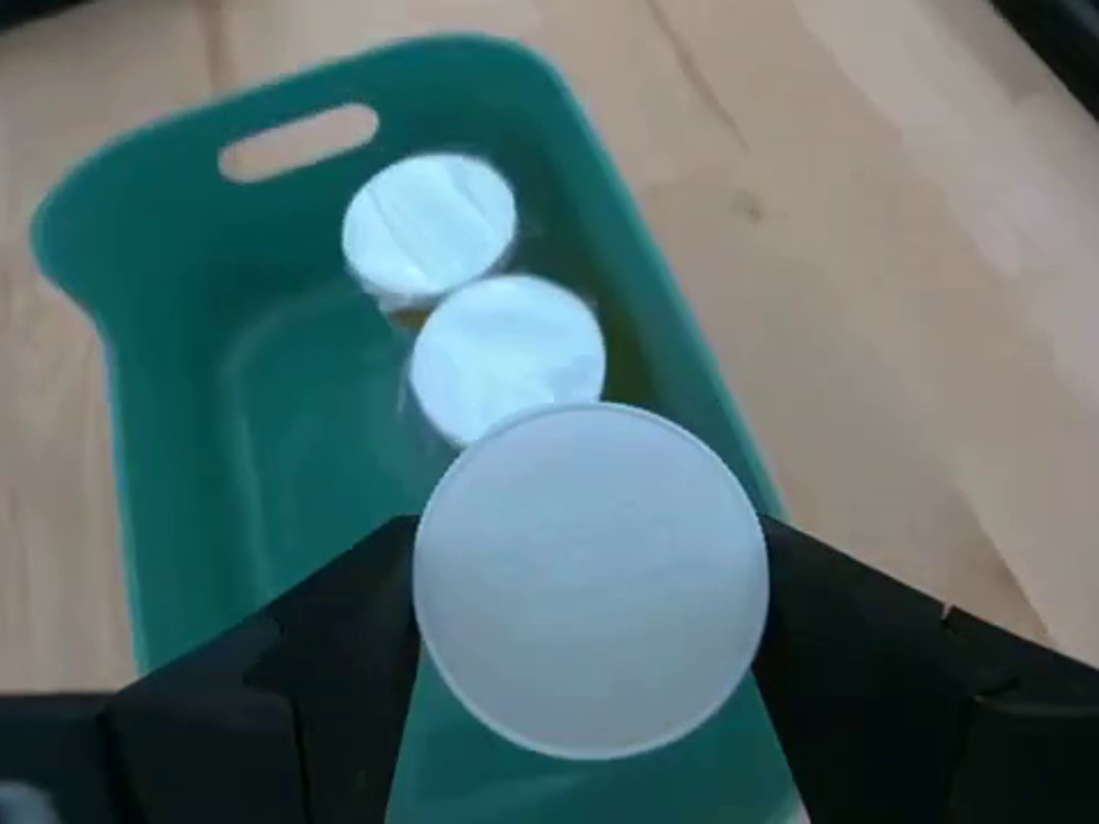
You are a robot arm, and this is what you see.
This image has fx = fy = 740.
(1) Determine the distance from the teal bin at column 278, row 458 to the white cap at column 594, row 561.
(a) 295 mm
(b) 171 mm
Solution: (b) 171 mm
(2) gripper aperture needed for the white cap at column 594, row 561?
(a) 43 mm
(b) 27 mm
Solution: (a) 43 mm
